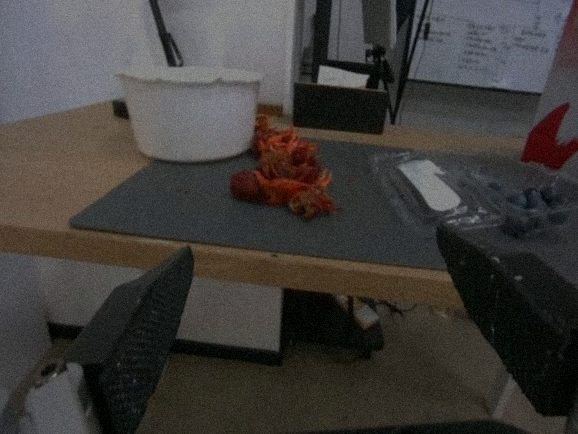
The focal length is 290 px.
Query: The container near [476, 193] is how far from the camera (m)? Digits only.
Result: 0.34
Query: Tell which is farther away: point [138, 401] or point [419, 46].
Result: point [419, 46]
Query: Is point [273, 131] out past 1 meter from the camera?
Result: No
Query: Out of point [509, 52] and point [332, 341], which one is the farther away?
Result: point [509, 52]
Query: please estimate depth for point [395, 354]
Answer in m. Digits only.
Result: 1.25
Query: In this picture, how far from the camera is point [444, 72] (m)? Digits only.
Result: 2.36
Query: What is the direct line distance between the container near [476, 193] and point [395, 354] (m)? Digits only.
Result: 1.05
